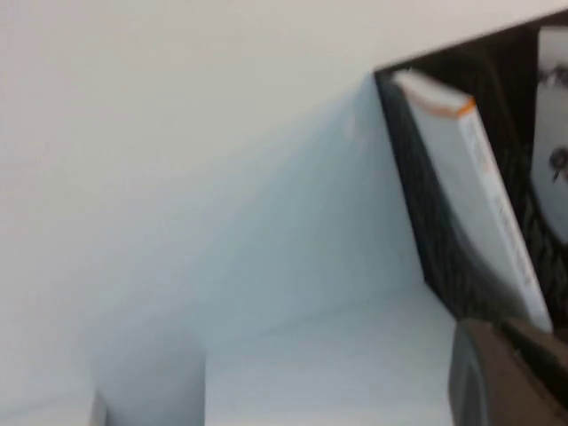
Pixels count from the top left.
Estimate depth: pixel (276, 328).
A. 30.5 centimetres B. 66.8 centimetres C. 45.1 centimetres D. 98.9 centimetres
B.
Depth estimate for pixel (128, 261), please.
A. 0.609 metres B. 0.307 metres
A.
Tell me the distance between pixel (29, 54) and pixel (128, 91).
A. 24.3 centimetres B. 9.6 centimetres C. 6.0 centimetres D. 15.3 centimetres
B.
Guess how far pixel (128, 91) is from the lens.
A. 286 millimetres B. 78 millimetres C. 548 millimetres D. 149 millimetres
C.
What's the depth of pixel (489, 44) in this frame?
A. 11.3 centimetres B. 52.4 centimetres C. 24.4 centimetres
B.
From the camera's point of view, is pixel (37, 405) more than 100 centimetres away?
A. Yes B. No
B.
